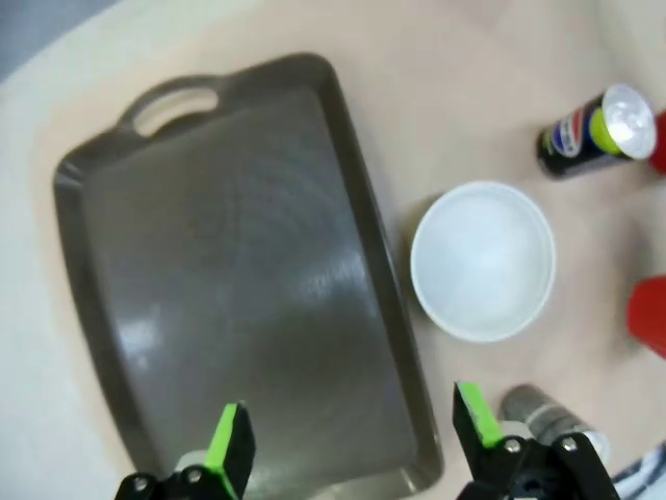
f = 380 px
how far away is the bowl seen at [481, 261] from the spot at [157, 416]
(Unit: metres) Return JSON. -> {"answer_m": 0.32}
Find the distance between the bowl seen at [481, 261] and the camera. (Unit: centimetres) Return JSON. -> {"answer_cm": 30}
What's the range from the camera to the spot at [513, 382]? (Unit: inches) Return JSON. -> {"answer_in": 12}
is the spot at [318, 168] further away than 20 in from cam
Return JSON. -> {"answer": false}
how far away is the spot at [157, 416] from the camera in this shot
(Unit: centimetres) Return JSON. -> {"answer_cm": 31}
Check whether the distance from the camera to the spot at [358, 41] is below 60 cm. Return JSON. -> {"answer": true}
